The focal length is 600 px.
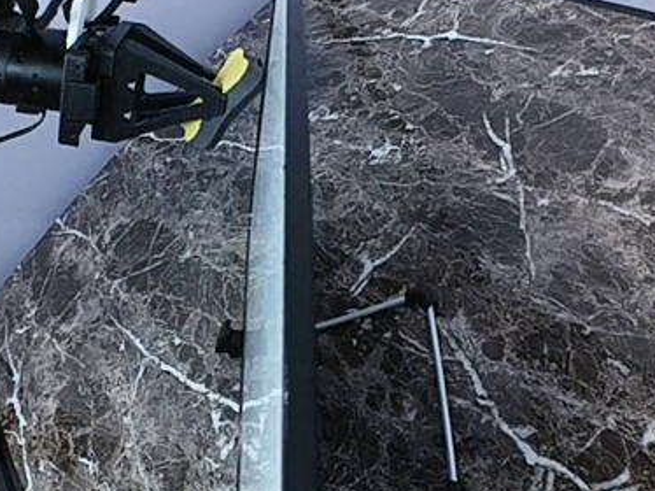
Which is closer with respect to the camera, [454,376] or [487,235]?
[454,376]

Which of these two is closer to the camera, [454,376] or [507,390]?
[507,390]

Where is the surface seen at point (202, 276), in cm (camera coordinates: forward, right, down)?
(53.9, -11.4, 2.8)

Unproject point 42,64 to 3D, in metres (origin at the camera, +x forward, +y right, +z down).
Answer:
(0.340, -0.178, -0.118)

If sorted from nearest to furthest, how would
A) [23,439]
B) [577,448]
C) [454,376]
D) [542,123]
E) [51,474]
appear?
[577,448] < [454,376] < [542,123] < [51,474] < [23,439]

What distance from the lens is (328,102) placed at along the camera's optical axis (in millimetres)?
600

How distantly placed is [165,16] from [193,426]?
1.974 feet

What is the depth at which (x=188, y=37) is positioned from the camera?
2.724 ft

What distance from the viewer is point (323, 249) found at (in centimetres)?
48.4

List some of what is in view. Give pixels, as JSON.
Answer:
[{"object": "wire stand", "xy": [443, 395]}, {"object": "whiteboard", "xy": [277, 307]}]

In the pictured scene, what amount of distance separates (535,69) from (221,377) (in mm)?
371

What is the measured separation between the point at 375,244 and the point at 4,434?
0.437m

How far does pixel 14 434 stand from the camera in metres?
0.543

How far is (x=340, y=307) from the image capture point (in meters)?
0.442

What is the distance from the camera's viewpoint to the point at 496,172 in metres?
0.446

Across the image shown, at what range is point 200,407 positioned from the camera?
450mm

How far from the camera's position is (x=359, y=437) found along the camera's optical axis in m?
0.373

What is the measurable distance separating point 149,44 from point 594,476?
0.381 meters
